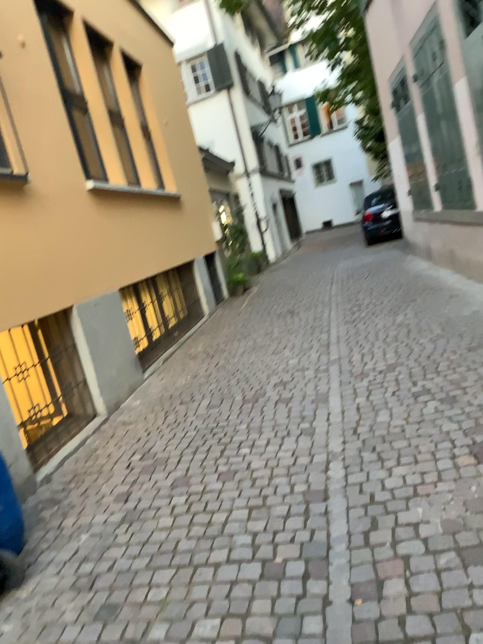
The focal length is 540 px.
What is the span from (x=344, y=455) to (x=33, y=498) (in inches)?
74.1

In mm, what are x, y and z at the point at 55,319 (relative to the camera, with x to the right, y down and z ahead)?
(-1492, 37, 4332)

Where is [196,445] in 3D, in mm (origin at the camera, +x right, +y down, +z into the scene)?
(-294, 869, 3582)

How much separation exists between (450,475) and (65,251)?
3.41 m

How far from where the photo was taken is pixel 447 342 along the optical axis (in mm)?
4547

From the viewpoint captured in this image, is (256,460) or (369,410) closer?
(256,460)

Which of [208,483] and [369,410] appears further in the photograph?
[369,410]

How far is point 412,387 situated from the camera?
3.73 metres

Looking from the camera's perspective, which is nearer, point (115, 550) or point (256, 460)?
point (115, 550)

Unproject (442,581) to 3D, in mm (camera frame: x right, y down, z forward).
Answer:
(715, 940, 1896)

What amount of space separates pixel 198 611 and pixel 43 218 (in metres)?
3.28

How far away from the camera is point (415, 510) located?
233cm

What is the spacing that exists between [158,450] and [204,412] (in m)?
0.65

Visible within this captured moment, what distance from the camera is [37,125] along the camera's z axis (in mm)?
4516

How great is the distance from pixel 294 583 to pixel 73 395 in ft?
9.53

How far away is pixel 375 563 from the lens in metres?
2.07

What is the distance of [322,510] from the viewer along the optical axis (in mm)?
2518

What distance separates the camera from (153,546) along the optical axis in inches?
99.3

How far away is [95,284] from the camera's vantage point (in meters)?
4.89

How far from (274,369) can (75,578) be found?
285cm

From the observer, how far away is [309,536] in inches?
92.5

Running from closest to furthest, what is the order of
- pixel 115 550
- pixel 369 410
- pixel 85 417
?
1. pixel 115 550
2. pixel 369 410
3. pixel 85 417

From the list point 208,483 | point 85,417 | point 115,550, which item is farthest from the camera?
point 85,417
